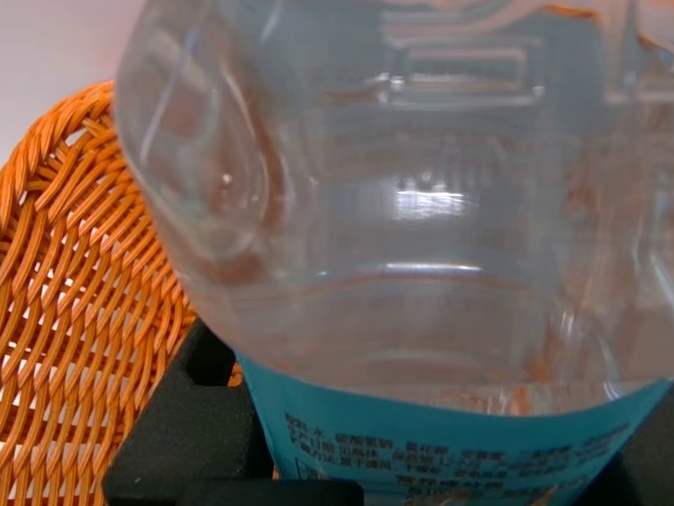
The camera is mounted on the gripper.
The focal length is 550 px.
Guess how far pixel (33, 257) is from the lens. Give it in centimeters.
Close to 18.2 cm.
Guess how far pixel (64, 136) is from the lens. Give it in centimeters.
Close to 19.4 cm.
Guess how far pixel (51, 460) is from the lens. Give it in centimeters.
Close to 17.8 cm.
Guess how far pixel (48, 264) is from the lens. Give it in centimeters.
Close to 18.6 cm.
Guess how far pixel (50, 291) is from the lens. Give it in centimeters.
Close to 18.7 cm.
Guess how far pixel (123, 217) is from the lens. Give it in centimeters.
Close to 21.5 cm.
